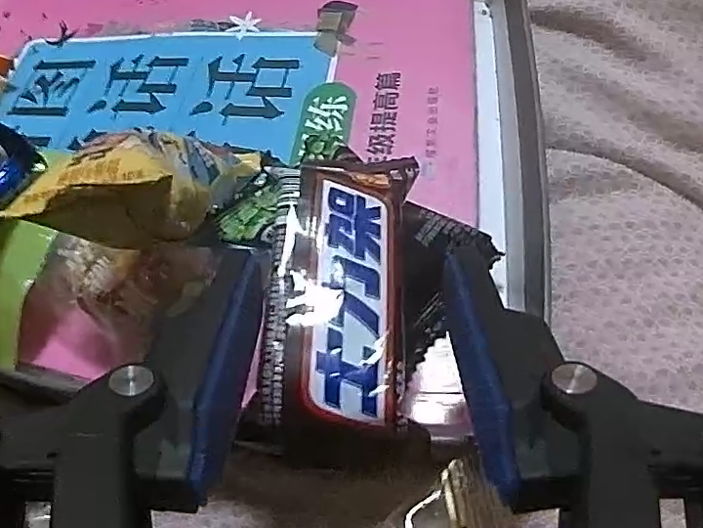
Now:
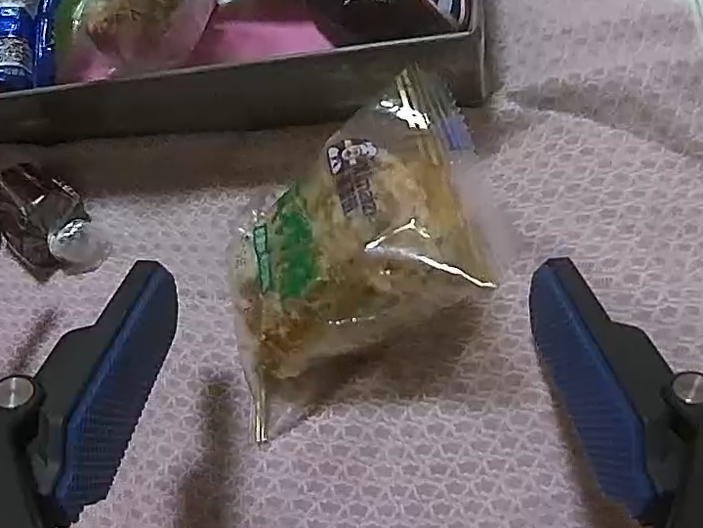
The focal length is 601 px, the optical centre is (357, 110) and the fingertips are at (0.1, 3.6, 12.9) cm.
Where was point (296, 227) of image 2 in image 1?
out of view
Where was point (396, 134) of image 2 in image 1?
out of view
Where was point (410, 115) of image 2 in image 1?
[455, 527]
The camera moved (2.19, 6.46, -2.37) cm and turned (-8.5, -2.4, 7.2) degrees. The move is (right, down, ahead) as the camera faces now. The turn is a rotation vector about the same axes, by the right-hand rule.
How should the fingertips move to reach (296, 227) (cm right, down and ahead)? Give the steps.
Same point in image 1: out of view, so can't triangulate
Estimated depth: about 12.3 cm
Right of the camera = (x - centre x) * depth / focal length = (296 - 357) * 12.3 / 601 = -1.2 cm
Down from the camera = (y - centre y) * depth / focal length = (227 - 110) * 12.3 / 601 = 2.4 cm
From the fingertips = (right, down, depth) - fingertips = (-1.2, 2.4, 12.3) - (0.1, 3.6, 12.9) = (-1.3, -1.2, -0.6) cm
Between the fingers? maybe
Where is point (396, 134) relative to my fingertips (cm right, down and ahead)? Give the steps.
Same point in image 1: out of view, so can't triangulate
Estimated depth: about 12.7 cm
Right of the camera = (x - centre x) * depth / focal length = (396 - 357) * 12.7 / 601 = 0.8 cm
Down from the camera = (y - centre y) * depth / focal length = (134 - 110) * 12.7 / 601 = 0.5 cm
From the fingertips = (right, down, depth) - fingertips = (0.8, 0.5, 12.7) - (0.1, 3.6, 12.9) = (0.7, -3.1, -0.2) cm
Between the fingers? no
